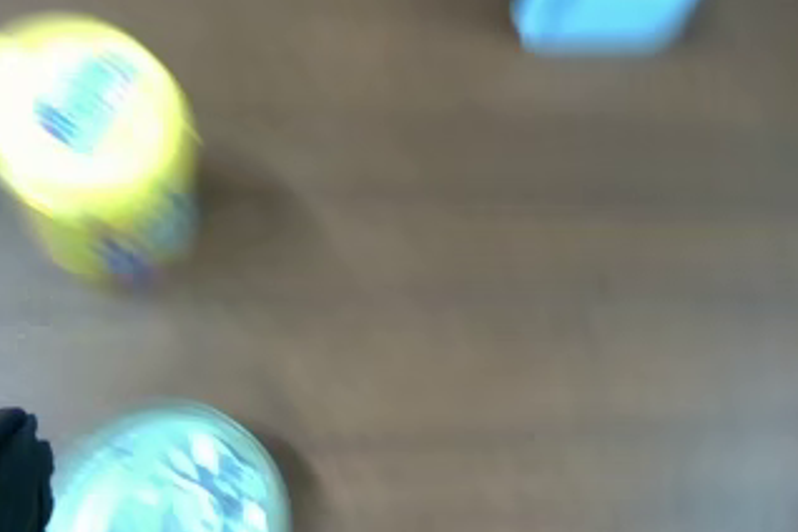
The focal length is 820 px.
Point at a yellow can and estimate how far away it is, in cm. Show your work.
Pixel: (79, 114)
Endpoints: (10, 189), (172, 81)
Size in the image = √((172 - 10)² + (189 - 81)²) = 195 px
True size ≈ 5.5 cm
Distance from the camera = focal length × true size / size in the image = 820 × 5.5 / 195 = 23.1 cm
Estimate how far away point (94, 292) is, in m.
0.304
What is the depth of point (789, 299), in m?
0.382
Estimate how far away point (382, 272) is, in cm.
33.6
